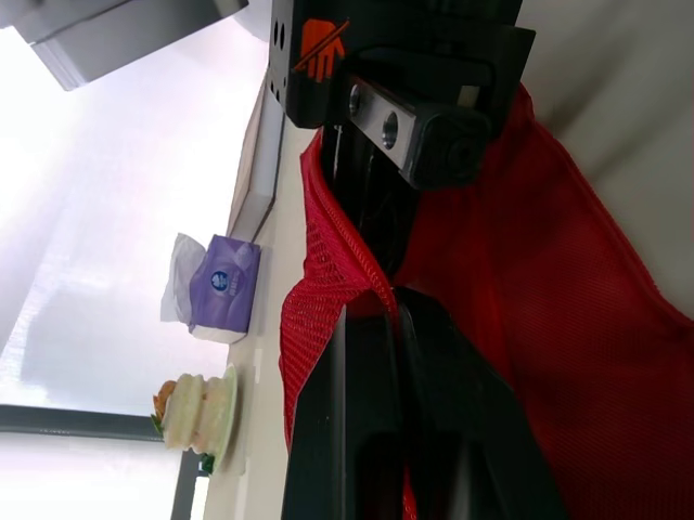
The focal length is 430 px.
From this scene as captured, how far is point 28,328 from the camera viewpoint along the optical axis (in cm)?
68.6

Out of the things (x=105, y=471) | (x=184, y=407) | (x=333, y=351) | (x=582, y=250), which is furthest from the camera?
(x=105, y=471)

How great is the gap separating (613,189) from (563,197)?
0.012m

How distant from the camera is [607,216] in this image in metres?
0.098

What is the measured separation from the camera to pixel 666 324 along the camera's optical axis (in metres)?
0.082

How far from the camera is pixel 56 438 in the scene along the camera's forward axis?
2.129ft

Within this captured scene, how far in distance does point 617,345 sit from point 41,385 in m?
0.819

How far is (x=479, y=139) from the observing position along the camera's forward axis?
8.5cm

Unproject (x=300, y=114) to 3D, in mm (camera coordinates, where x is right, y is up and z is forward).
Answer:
(-13, 42, 117)

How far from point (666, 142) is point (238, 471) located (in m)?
0.391

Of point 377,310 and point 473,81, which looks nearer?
point 377,310

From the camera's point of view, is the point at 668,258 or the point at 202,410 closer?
the point at 668,258

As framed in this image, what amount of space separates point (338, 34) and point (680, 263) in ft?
0.293

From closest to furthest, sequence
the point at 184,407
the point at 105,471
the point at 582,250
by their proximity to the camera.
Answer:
the point at 582,250 → the point at 184,407 → the point at 105,471

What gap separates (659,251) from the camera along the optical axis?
85mm

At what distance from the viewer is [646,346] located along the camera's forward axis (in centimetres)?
8.4

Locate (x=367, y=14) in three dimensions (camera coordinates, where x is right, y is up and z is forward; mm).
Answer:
(5, 59, 99)

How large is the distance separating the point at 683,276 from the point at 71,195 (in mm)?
913

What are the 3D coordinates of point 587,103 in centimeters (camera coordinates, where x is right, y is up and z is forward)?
(6.4, 4.4, 11.2)

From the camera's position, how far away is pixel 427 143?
82 mm

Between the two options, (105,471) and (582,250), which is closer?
(582,250)

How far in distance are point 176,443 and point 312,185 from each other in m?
0.428

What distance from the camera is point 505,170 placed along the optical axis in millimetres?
129
